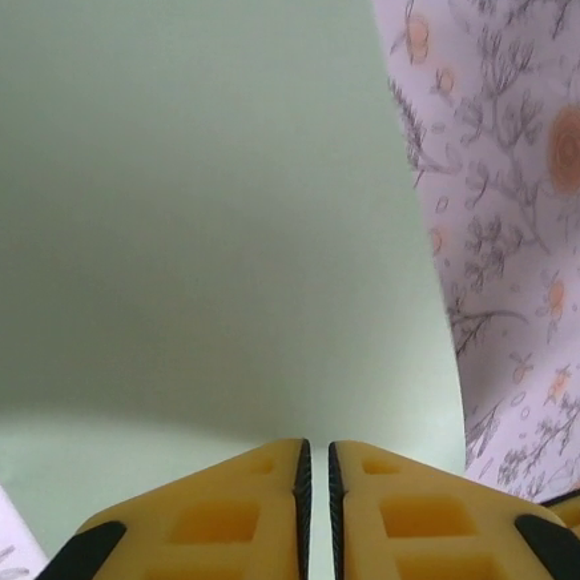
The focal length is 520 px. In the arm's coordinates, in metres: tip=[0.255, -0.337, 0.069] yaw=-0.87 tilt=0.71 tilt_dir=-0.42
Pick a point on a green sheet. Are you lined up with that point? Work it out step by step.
Green sheet: pixel (156, 266)
Going straight down, the gripper lands at: (198, 384)
Offset right in the image: about -0.010 m
Offset up in the image: about 0.032 m
Image right, in the arm's axes = (cos(yaw), sin(yaw)) = (cos(-0.87), sin(-0.87)) = (0.645, -0.764)
Image up, in the arm's axes = (-sin(yaw), cos(yaw)) = (0.764, 0.645)
Move = offset right * image right + offset up * image up = -0.010 * (0.645, -0.764) + 0.032 * (0.764, 0.645) = (0.018, 0.028) m
New position = tip + move = (0.255, -0.337) + (0.018, 0.028) = (0.273, -0.309) m
Distance to move = sqrt(0.018^2 + 0.028^2) = 0.033 m
Lined up (within 0.02 m)? 0.033 >= 0.02, so no
